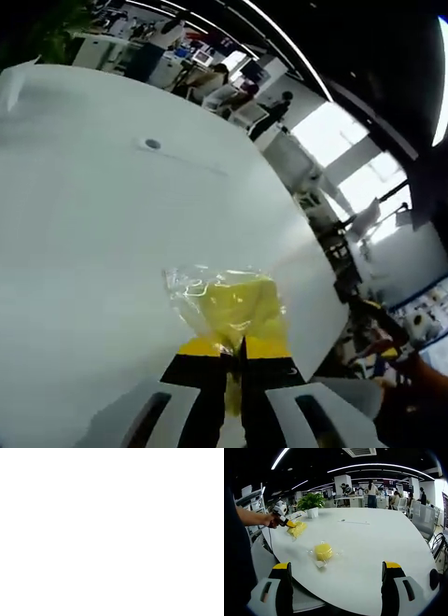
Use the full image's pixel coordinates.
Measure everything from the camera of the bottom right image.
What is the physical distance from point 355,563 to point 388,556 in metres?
0.150

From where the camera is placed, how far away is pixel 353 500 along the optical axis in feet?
10.223

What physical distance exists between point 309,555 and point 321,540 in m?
0.139

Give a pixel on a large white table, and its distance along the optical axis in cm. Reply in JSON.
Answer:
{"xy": [372, 549], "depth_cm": 32.7}

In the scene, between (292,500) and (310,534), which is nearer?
(310,534)

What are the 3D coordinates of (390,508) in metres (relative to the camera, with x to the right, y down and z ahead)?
(2.115, -0.878, 2.319)

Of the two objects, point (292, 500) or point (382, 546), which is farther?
point (292, 500)

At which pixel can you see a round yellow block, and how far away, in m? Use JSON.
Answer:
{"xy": [322, 551], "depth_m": 0.306}

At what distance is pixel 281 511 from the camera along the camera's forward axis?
1.112 ft

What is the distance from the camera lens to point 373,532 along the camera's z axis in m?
0.471

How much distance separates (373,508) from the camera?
2.534m

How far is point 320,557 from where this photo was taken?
0.996 feet

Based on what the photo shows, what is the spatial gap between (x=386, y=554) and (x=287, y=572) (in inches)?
13.89

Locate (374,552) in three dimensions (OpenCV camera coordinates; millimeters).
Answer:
(172, 94, 306)

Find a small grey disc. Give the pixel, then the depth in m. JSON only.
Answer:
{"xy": [342, 520], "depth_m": 0.733}

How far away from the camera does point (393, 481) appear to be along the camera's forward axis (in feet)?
6.434

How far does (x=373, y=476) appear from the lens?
4.316m

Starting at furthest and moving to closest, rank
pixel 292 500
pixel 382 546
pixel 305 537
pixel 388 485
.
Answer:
1. pixel 292 500
2. pixel 388 485
3. pixel 305 537
4. pixel 382 546

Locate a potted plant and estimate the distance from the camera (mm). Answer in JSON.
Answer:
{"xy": [311, 503], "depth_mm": 845}

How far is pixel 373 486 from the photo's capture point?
7.158 ft

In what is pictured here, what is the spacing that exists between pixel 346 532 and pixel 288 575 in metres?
0.462
